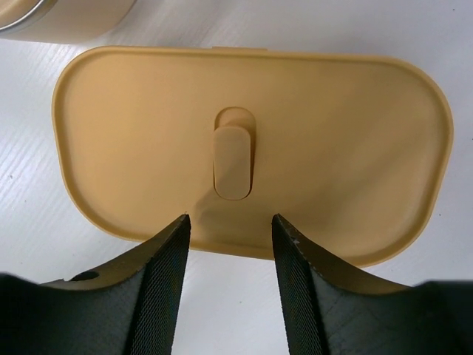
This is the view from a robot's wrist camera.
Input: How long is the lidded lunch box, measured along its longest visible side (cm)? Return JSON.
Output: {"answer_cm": 18.8}
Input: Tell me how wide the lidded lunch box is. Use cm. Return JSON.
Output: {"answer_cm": 10.4}
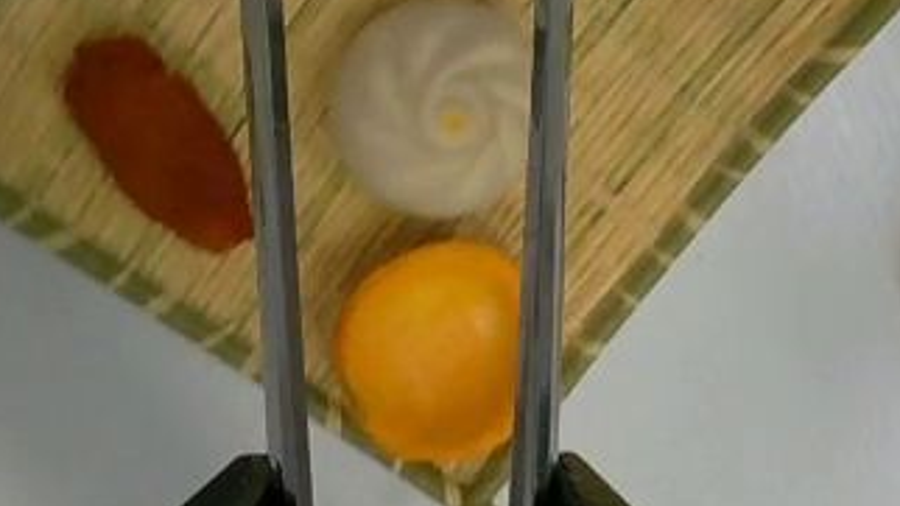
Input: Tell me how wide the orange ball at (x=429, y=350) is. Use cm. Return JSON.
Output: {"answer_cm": 5.3}
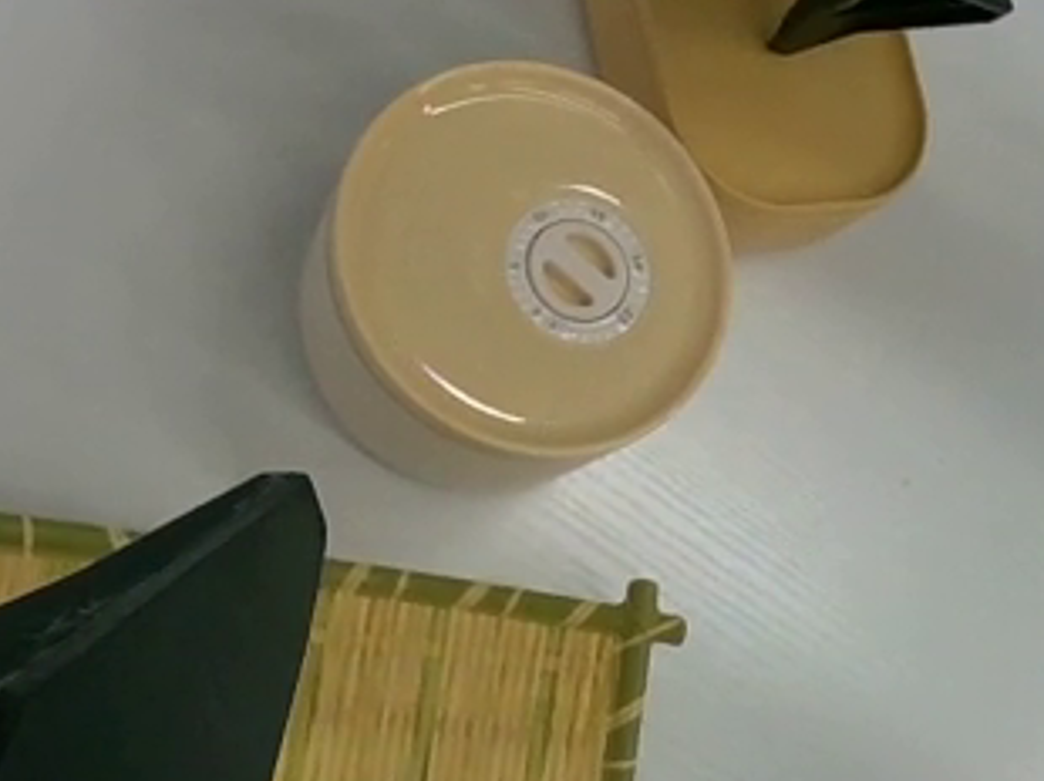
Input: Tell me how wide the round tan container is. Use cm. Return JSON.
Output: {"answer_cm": 12.6}
